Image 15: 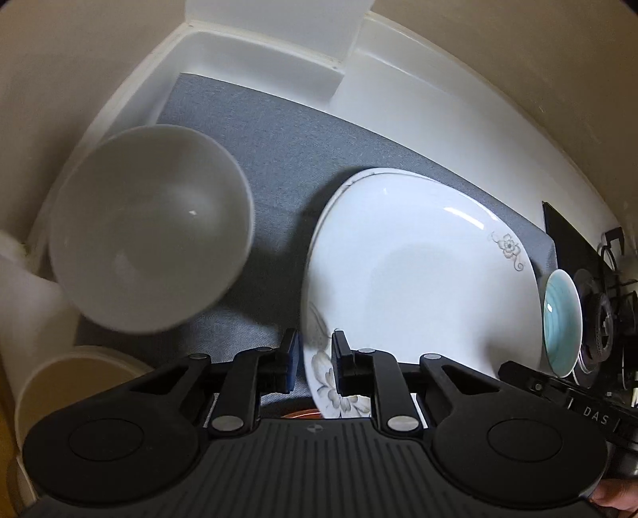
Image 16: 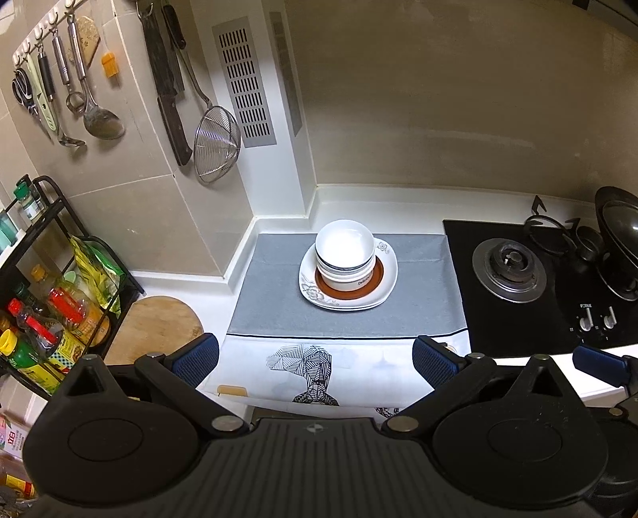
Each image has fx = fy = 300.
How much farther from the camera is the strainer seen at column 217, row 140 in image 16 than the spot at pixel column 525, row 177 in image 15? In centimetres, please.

15.3 centimetres.

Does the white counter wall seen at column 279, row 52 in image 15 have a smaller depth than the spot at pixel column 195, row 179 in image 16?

Yes.

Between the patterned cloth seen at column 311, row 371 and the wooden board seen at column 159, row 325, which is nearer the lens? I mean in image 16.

The patterned cloth.

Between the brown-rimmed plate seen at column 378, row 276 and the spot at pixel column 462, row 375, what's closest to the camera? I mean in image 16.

The spot at pixel column 462, row 375.

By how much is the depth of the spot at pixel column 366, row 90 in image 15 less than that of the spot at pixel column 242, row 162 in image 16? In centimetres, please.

39.4 centimetres.

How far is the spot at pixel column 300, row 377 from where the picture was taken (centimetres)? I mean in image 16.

51.7 centimetres.

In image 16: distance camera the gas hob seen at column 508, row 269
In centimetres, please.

57.6 centimetres.

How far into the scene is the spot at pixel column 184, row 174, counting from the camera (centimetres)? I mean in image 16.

48.7 centimetres.

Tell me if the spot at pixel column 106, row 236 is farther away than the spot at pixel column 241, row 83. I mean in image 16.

Yes.

